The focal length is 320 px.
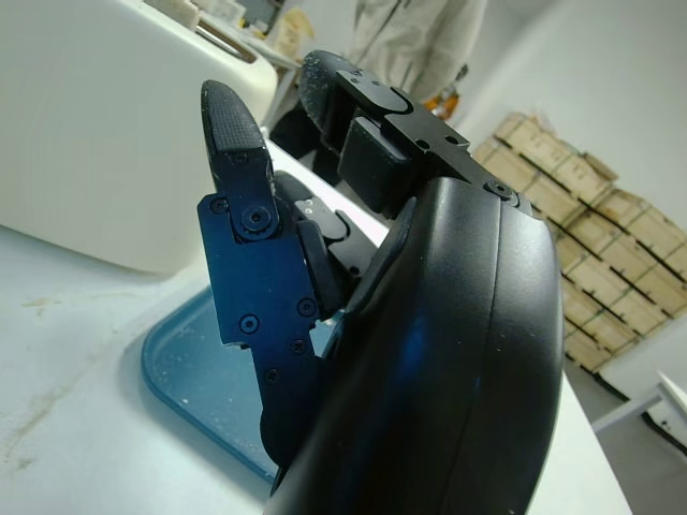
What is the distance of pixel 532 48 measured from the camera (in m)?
2.52

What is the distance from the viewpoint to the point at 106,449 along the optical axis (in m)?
0.15

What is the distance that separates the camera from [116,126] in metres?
0.17

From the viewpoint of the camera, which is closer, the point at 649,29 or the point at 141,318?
the point at 141,318

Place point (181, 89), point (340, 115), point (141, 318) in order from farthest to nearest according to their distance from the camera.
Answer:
1. point (141, 318)
2. point (181, 89)
3. point (340, 115)

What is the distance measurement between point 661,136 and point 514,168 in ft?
3.66

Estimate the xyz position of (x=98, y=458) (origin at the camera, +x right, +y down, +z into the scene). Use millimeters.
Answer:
(-106, 94, 143)

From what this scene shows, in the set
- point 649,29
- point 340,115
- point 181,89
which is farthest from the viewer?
point 649,29

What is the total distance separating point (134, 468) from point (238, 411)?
5.9 cm

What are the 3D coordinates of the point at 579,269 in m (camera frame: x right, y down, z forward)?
(1.972, 0.142, 2.564)

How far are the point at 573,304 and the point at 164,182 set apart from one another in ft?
10.56

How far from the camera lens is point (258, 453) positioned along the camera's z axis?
183 mm

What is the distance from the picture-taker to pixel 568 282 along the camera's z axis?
259.2cm

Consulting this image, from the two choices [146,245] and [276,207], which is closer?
[276,207]

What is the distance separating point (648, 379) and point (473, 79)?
284.7 centimetres

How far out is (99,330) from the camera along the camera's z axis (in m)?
0.18

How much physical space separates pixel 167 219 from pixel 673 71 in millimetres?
3641

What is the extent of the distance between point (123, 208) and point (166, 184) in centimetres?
3.2

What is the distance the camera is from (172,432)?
168 millimetres

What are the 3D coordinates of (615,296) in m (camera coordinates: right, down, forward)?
(2.239, 0.353, 2.518)

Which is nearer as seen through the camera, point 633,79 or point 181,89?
point 181,89

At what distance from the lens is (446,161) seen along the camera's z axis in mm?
88

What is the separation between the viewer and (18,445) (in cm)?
13.0
